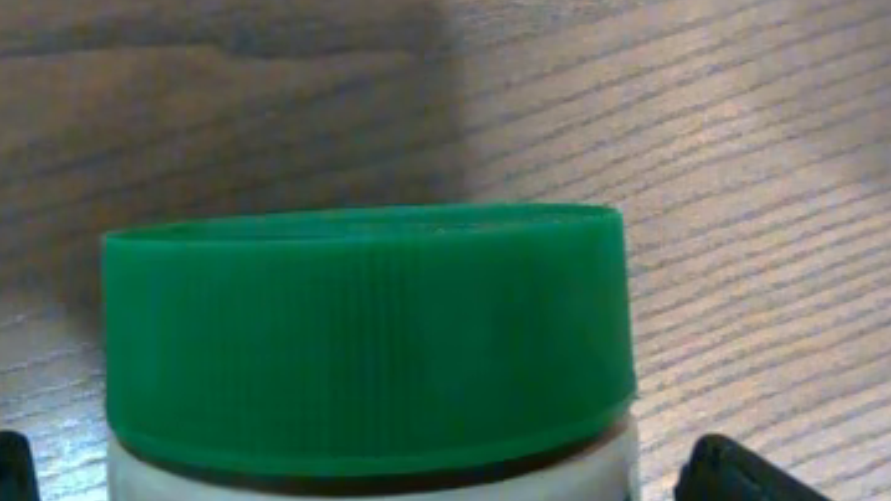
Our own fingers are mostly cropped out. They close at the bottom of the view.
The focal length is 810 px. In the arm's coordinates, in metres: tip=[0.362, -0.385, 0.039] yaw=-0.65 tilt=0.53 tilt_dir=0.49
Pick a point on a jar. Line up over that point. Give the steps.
Jar: at (376, 388)
Where the gripper would land: (342, 479)
Gap right in the image: about -0.002 m
Gap up in the image: about 0.016 m
Image right, in the arm's axes = (cos(yaw), sin(yaw)) = (cos(-0.65), sin(-0.65)) = (0.796, -0.605)
Image up, in the arm's axes = (-sin(yaw), cos(yaw)) = (0.605, 0.796)
Move = gap right * image right + gap up * image up = -0.002 * (0.796, -0.605) + 0.016 * (0.605, 0.796) = (0.008, 0.014) m
Goal = tip + move = (0.362, -0.385) + (0.008, 0.014) = (0.370, -0.371) m
Distance to move = sqrt(0.008^2 + 0.014^2) = 0.016 m
Already lined up (within 0.02 m)? 0.016 < 0.02, so yes
